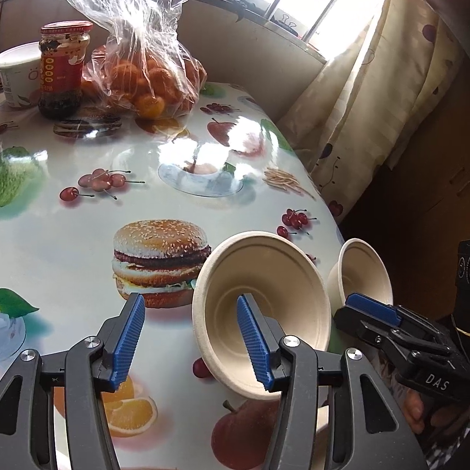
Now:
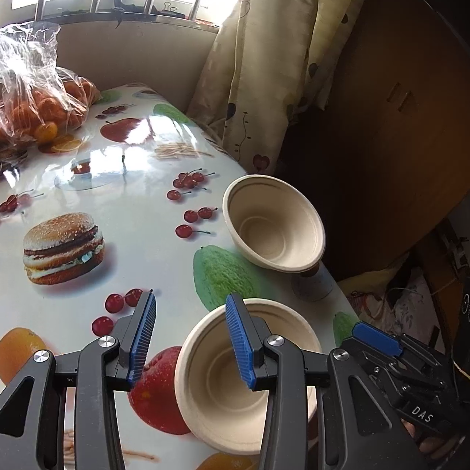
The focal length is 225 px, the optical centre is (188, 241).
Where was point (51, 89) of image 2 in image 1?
[169, 60]
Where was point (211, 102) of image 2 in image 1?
[299, 129]
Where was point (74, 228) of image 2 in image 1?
[184, 242]
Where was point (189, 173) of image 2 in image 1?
[295, 212]
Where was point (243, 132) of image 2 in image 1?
[330, 176]
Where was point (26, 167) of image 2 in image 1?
[120, 139]
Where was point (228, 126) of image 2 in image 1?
[319, 165]
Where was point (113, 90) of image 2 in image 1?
[216, 84]
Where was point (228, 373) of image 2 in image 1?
hidden
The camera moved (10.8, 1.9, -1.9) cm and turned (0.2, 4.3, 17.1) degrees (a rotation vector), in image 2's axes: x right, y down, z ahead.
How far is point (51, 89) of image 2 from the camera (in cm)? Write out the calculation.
Same point in image 1: (169, 60)
Lens distortion: too large to triangulate
Depth by eye ≈ 25.9 cm
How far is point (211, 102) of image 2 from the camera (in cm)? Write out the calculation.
Same point in image 1: (299, 129)
Lens distortion: too large to triangulate
Depth by eye ≈ 59.4 cm
